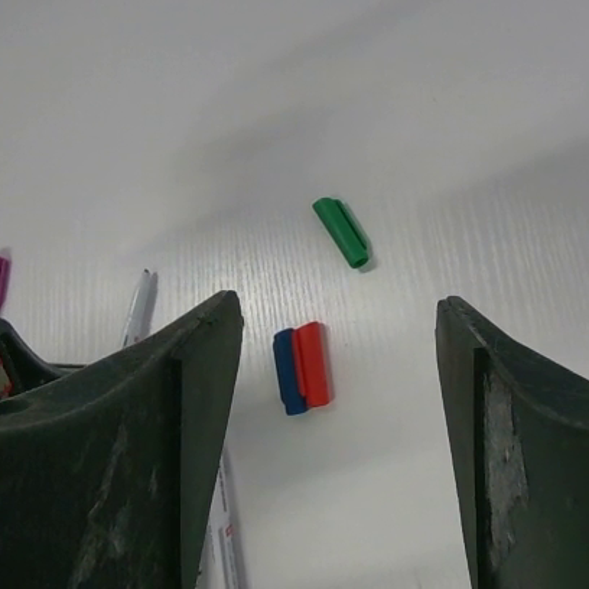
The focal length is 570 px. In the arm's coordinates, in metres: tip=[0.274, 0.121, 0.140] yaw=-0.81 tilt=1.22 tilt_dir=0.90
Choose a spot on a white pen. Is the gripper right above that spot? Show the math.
White pen: pixel (136, 325)
Where the gripper would land: (452, 354)
Offset right in the image ≈ -0.183 m
Offset up in the image ≈ 0.022 m
Image right, in the arm's axes = (cos(yaw), sin(yaw)) = (cos(-0.81), sin(-0.81)) = (0.689, -0.724)
Image up, in the arm's axes = (-sin(yaw), cos(yaw)) = (0.724, 0.689)
Move = offset right × image right + offset up × image up = -0.183 × (0.689, -0.724) + 0.022 × (0.724, 0.689) = (-0.110, 0.148) m
New position = tip + move = (0.274, 0.121) + (-0.110, 0.148) = (0.164, 0.269) m
Distance to move = √((-0.110)² + 0.148²) = 0.184 m
Lined up (within 0.02 m)? 0.184 ≥ 0.02, so no
